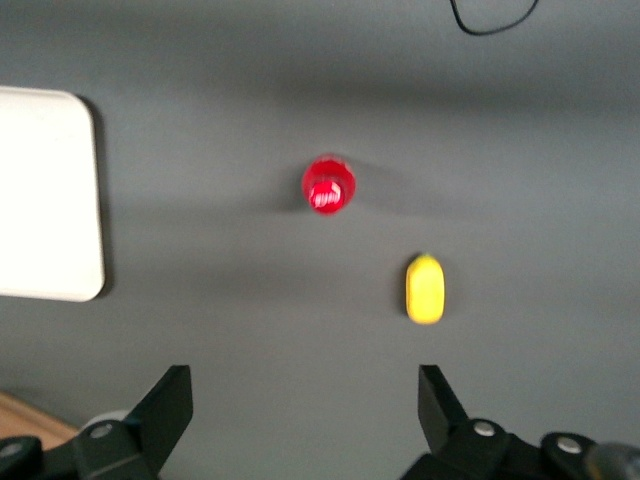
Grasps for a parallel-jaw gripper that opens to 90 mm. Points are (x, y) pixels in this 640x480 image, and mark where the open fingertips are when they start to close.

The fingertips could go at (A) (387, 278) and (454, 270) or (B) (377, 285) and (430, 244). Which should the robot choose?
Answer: A

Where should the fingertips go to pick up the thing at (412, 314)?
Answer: [[396, 288], [445, 285]]

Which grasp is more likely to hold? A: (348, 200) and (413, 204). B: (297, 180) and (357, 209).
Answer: B

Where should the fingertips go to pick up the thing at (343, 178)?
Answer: [[297, 179], [363, 188]]

